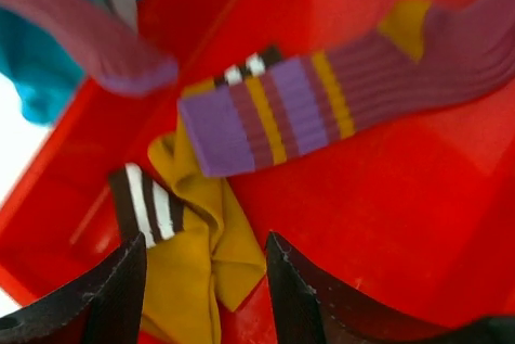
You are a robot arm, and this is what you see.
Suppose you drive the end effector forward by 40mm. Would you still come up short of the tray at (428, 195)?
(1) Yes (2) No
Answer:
(1) Yes
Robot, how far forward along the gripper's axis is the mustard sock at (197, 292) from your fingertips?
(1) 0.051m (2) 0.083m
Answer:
(1) 0.051m
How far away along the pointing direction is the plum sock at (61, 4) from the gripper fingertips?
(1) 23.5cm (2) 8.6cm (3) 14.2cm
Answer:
(3) 14.2cm
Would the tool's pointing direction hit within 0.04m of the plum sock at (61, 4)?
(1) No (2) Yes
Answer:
(1) No
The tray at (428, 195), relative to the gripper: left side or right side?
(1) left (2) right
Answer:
(2) right
